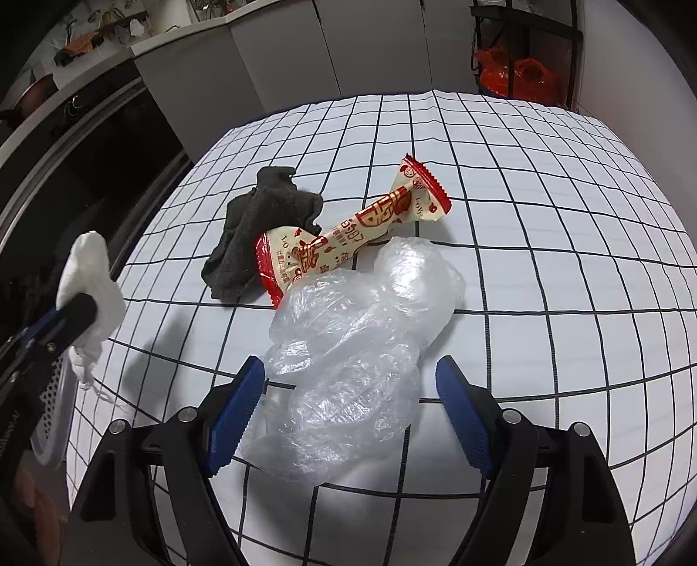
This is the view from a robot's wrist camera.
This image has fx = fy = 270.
In this photo, of pixel (x=412, y=125) and pixel (x=208, y=358), the more distant one is pixel (x=412, y=125).
In this photo, of pixel (x=328, y=182) and pixel (x=297, y=337), the one closer to the camera is pixel (x=297, y=337).
Pixel (x=259, y=179) is more remote from the camera than pixel (x=249, y=339) by 0.033m.
Pixel (x=297, y=337) and pixel (x=328, y=182) sit about 0.156m from each other.
